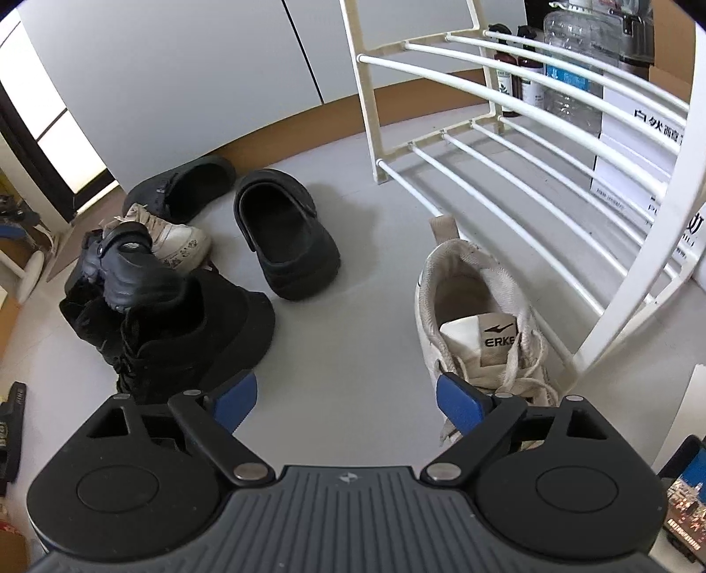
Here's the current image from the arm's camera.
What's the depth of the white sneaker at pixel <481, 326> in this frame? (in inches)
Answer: About 7.9 in
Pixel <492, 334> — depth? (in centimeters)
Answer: About 20.0 cm
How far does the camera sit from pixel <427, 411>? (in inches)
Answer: About 11.0 in
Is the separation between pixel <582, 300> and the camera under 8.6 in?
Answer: No
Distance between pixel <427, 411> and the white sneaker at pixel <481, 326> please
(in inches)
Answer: About 4.5 in
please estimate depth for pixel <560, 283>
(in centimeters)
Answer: About 31.0 cm
